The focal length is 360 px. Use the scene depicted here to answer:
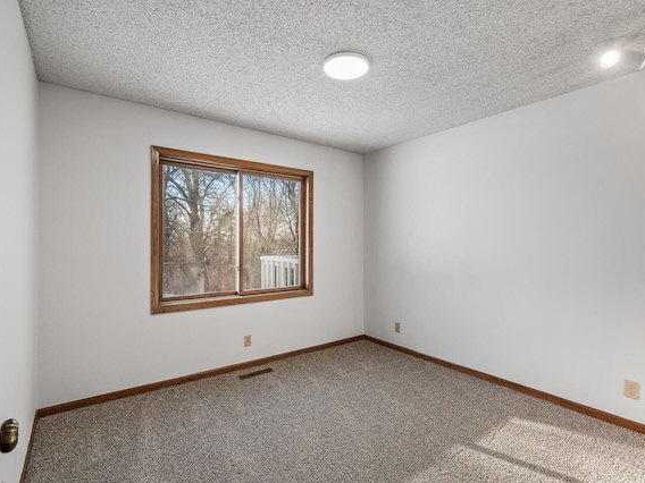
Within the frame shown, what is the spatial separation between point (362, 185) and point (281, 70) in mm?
2435

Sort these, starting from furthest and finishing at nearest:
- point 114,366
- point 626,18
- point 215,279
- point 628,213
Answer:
point 215,279
point 114,366
point 628,213
point 626,18

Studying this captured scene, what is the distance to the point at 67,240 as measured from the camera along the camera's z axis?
2.71 m

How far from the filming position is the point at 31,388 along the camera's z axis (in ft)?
7.58

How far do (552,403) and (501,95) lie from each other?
2454mm

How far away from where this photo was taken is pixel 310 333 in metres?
4.15

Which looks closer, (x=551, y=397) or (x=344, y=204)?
(x=551, y=397)

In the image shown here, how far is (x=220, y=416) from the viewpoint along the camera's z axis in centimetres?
265

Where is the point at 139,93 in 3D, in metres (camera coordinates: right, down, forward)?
(-1.42, -1.15, 2.81)

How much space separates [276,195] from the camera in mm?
4035

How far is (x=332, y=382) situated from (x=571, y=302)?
81.2 inches

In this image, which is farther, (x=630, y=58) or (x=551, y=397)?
(x=551, y=397)

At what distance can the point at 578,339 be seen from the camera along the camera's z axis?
2.72m

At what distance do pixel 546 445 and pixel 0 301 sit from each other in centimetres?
297

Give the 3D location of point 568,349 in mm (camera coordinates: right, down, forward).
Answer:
(1897, 836, 2771)

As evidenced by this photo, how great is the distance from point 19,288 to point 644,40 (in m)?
3.63

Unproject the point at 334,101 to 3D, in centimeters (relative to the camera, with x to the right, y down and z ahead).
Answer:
(10, -115, 295)

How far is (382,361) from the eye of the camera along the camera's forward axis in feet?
12.5

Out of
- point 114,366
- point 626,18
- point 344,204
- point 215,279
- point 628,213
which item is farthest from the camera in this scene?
point 344,204

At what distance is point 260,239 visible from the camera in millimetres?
3905

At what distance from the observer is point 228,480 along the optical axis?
1963mm

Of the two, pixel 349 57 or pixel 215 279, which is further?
pixel 215 279

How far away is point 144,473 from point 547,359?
9.68ft
